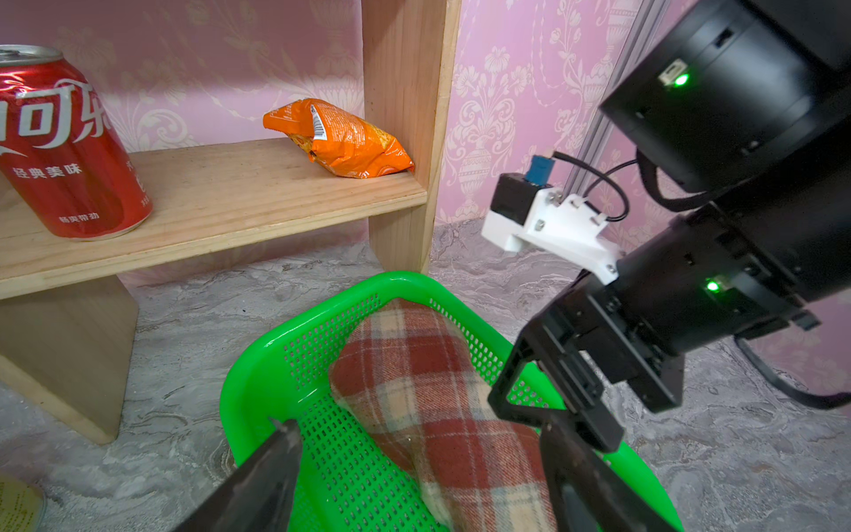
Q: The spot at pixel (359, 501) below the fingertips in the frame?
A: Yes.
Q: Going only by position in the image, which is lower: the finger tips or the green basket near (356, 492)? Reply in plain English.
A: The green basket near (356, 492) is lower in the image.
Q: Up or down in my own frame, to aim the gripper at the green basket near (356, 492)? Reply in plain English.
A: To aim directly at the green basket near (356, 492), the end effector must shift, in its own frame, down.
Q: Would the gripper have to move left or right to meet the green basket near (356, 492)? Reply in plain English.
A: Aligning the TCP with the green basket near (356, 492) requires a shift to the left.
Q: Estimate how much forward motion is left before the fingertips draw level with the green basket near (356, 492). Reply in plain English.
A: The approach-axis offset between the TCP and the green basket near (356, 492) is 11.3 cm.
